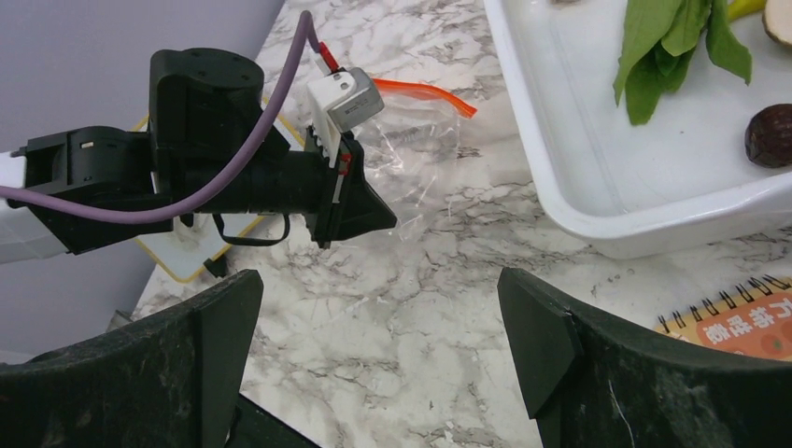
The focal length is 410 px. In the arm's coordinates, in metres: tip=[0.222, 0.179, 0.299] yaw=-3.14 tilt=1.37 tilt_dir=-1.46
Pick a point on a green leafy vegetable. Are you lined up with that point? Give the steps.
Green leafy vegetable: at (729, 55)
Where the gripper would land if lowered vertically: (536, 367)
Error right in the image: about 0.209 m
Error up in the image: about 0.229 m
Image right, in the arm's axes = (cos(yaw), sin(yaw)) = (cos(-3.14), sin(-3.14)) = (-1.000, -0.002)
Image up, in the arm's axes = (-sin(yaw), cos(yaw)) = (0.002, -1.000)
Move = error right * image right + error up * image up = 0.209 * (-1.000, -0.002) + 0.229 * (0.002, -1.000) = (-0.209, -0.229) m
New position = tip + move = (0.222, 0.179) + (-0.209, -0.229) = (0.013, -0.050) m
Distance to move = sqrt((-0.209)^2 + (-0.229)^2) = 0.310 m
Lined up (within 0.02 m)? 0.310 >= 0.02, so no
